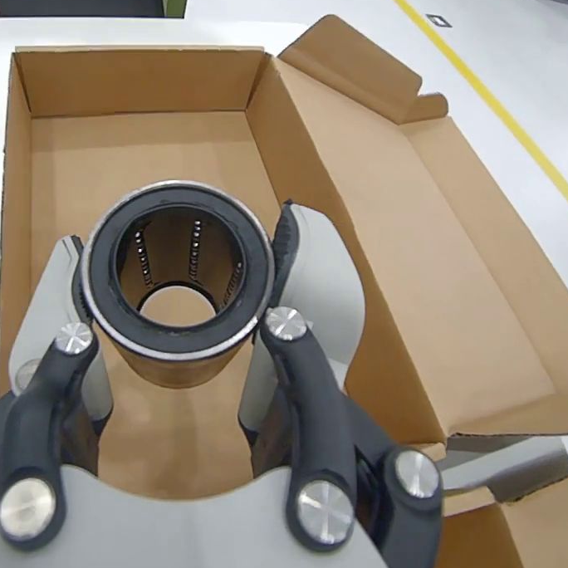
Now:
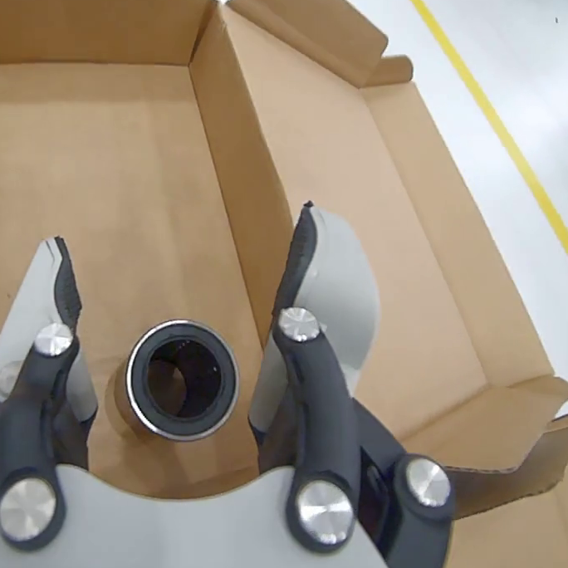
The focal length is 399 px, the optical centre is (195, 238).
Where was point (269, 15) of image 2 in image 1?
[315, 65]
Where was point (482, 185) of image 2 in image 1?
[534, 223]
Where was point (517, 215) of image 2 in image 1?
out of view
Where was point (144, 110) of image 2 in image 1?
[210, 149]
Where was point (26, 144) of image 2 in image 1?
[113, 178]
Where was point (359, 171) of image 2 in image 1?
[406, 193]
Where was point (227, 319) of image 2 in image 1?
hidden
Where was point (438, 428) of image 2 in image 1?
[508, 420]
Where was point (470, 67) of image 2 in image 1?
[508, 109]
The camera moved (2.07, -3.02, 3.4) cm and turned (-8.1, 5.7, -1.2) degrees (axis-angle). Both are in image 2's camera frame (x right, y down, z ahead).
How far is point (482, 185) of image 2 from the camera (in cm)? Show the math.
In image 1: (534, 223)
Lens distortion: too large to triangulate
Depth ≈ 133.9 cm
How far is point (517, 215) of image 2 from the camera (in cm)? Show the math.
In image 1: out of view, so can't triangulate
Depth ≈ 133.5 cm
